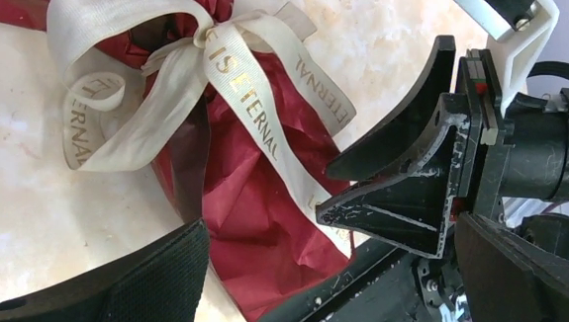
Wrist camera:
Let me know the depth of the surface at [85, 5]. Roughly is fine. 0.17 metres
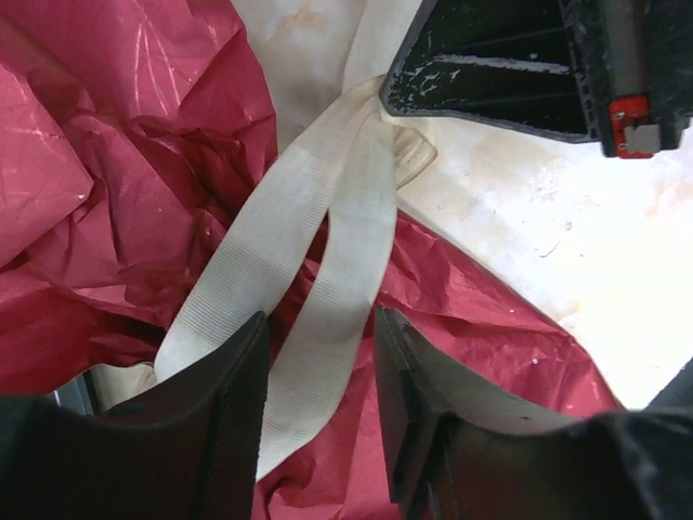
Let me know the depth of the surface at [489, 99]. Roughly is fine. 0.15 metres
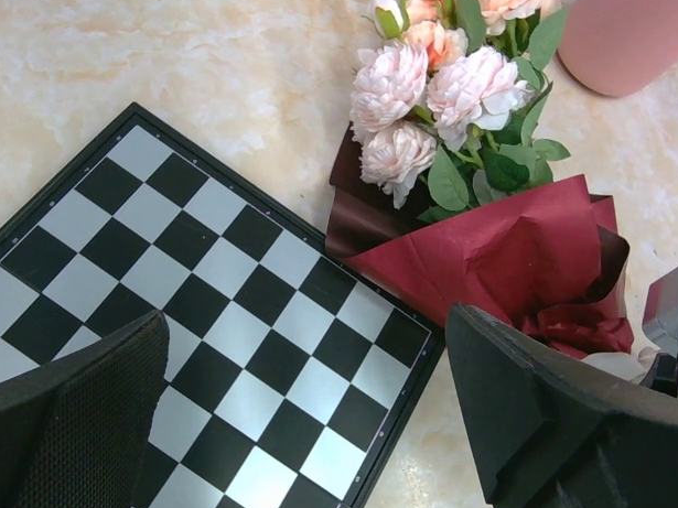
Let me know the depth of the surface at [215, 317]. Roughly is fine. 0.34 metres
